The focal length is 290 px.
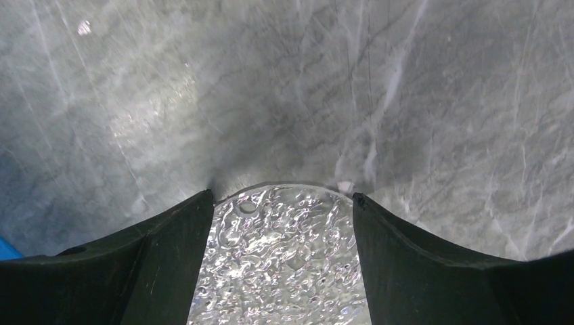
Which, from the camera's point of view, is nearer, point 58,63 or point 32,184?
point 58,63

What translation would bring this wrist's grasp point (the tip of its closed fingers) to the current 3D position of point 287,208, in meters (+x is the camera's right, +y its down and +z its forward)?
(0.003, 0.006, 0.008)

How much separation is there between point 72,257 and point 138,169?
86 mm

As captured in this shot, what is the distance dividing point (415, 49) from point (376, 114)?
32 millimetres

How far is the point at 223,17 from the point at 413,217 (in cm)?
13.8

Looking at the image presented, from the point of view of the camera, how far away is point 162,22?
0.117 metres

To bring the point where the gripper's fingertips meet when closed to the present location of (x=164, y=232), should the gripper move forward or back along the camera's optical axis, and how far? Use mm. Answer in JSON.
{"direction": "back", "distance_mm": 55}

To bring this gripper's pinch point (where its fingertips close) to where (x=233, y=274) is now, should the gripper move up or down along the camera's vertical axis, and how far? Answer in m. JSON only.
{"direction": "down", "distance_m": 0.049}

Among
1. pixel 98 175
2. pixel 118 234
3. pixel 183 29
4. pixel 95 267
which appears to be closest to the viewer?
pixel 95 267

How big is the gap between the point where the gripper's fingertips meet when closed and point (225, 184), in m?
0.029

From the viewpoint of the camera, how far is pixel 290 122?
137 millimetres

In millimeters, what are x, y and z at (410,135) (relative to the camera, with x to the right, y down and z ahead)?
(57, -12, 142)

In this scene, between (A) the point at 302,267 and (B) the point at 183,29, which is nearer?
(B) the point at 183,29

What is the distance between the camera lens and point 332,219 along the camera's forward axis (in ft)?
0.529

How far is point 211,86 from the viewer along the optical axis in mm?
129

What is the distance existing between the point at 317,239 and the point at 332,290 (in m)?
0.041

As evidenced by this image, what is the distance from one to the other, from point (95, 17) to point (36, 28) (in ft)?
0.081

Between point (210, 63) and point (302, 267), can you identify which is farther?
point (302, 267)

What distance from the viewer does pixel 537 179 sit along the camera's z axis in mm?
155

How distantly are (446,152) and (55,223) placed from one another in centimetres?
20.8

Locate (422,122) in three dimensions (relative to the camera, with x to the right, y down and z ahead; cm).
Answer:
(6.2, -1.8, 13.9)

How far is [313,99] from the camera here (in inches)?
5.22

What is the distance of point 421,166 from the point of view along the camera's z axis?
0.149 meters

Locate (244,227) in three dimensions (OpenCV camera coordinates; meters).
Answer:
(-0.026, 0.036, 0.162)

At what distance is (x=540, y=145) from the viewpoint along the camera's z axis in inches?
5.78

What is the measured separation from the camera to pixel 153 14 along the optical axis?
116 millimetres

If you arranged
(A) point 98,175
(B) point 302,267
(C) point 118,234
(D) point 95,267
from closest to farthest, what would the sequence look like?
1. (D) point 95,267
2. (C) point 118,234
3. (A) point 98,175
4. (B) point 302,267
